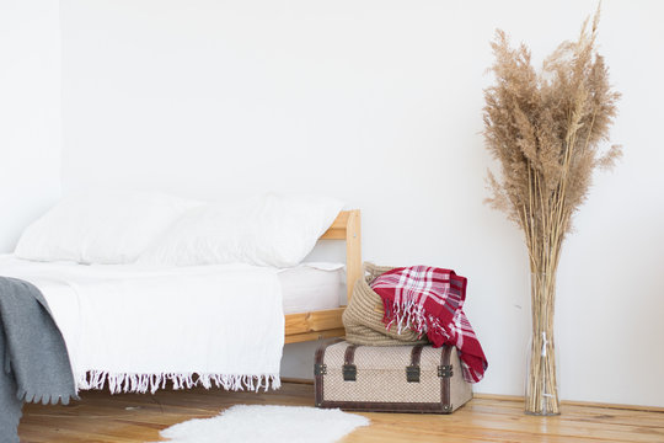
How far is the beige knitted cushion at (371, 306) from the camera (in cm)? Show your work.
Endpoints: (345, 338), (425, 338)
Real size ≈ 27.9 cm
Size in the image = 425 − 345 = 80 px
Focal length ≈ 840 px
Distance = focal length × real size ÷ size in the image = 840 × 27.9 ÷ 80 = 292.9 cm
